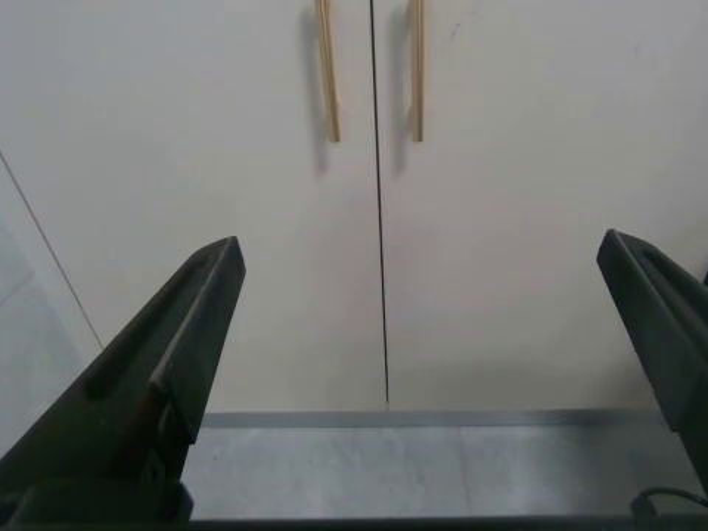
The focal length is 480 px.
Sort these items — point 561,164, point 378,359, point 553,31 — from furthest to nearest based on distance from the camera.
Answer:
point 378,359 → point 561,164 → point 553,31

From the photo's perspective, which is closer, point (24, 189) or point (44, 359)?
point (24, 189)

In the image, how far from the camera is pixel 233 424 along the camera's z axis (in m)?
0.842

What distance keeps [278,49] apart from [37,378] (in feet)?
1.643

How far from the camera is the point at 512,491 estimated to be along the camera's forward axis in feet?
2.403

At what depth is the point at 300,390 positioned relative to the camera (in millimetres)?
715

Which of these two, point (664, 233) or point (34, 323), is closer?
point (664, 233)

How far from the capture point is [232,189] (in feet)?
1.732

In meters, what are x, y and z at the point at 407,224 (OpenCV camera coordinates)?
(0.060, -0.045, 0.538)

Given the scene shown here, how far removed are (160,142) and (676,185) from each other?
0.541 m

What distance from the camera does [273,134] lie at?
488 mm

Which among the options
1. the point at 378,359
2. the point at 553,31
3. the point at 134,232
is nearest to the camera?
the point at 553,31

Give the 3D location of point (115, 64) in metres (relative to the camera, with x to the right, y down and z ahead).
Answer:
(-0.220, -0.186, 0.460)

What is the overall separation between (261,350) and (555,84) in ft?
1.588

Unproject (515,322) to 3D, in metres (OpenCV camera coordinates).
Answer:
(0.210, 0.074, 0.614)

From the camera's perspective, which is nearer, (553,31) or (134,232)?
(553,31)

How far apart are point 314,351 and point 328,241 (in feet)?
0.604

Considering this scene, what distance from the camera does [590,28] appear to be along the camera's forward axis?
40.8cm

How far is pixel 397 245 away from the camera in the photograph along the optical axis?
0.556m

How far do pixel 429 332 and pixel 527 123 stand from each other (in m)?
0.295

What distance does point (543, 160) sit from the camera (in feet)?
1.582

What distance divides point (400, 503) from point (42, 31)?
733mm

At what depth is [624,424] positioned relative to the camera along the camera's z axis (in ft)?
2.608
